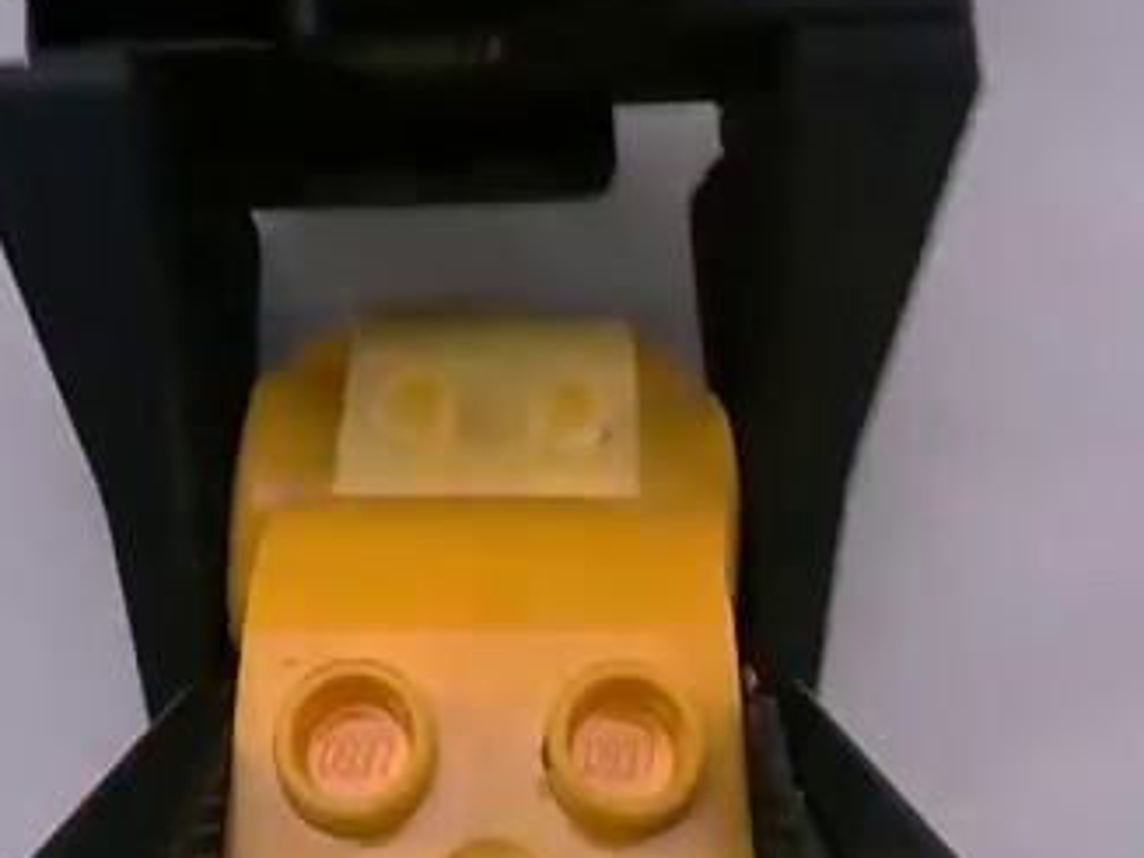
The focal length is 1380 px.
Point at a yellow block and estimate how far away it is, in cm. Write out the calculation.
Position in the image: (491, 835)
Opposite edges: (239, 696), (736, 696)
Apparent span = 736 − 239 = 497 px
Actual span ≈ 3.1 cm
Depth = focal length × actual span / apparent span = 1380 × 3.1 / 497 = 8.6 cm
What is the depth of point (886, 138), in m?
0.134
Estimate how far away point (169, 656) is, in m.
0.142
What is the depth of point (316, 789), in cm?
7.9
